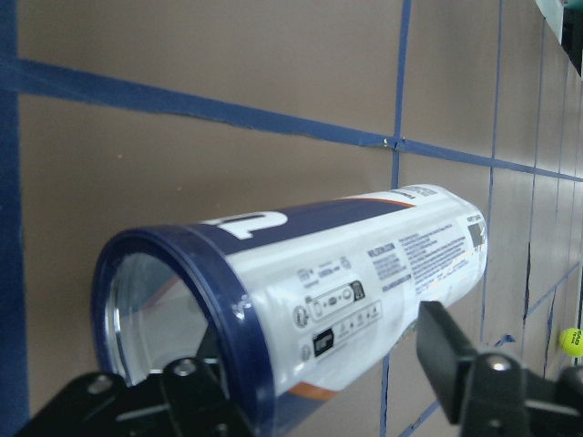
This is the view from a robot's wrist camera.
1. Does pixel (101, 219) or pixel (456, 318) sit farther from the camera?
(a) pixel (101, 219)
(b) pixel (456, 318)
(b)
2. What depth does the camera see pixel (481, 188) at?
(a) 10 in
(b) 34 in
(c) 18 in
(d) 5 in
(c)
3. How much farther from the camera is pixel (519, 162) than pixel (127, 381)?
(a) 11 in
(b) 17 in
(c) 27 in
(b)
